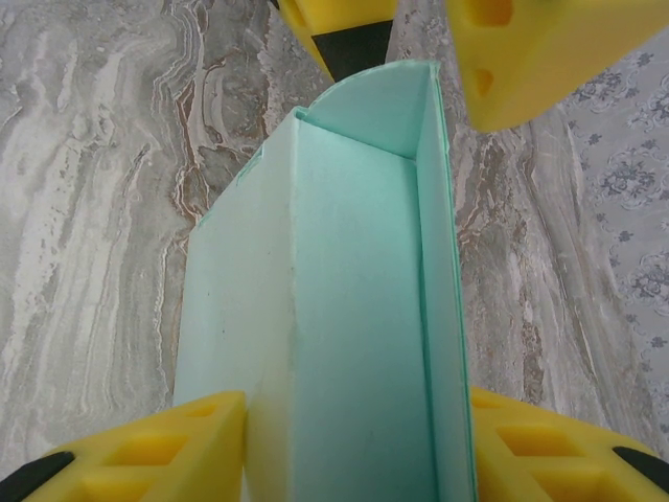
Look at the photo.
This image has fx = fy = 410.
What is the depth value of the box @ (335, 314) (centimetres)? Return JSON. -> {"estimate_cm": 8.1}
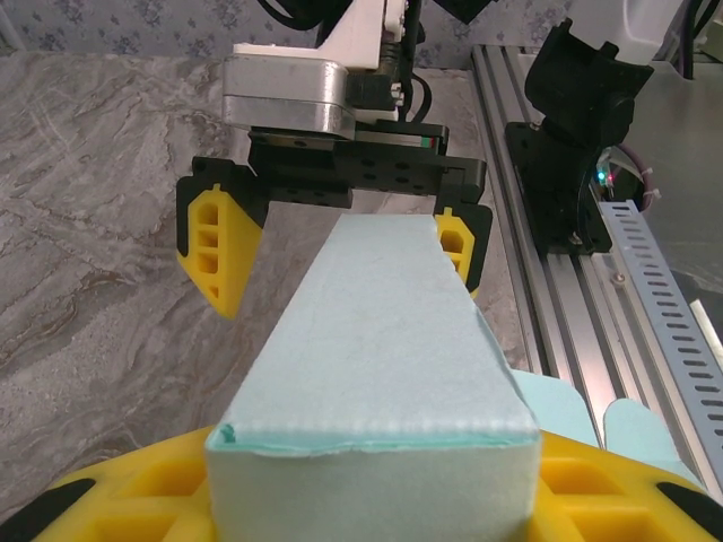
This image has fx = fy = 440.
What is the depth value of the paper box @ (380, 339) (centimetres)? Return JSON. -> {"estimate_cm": 7.4}
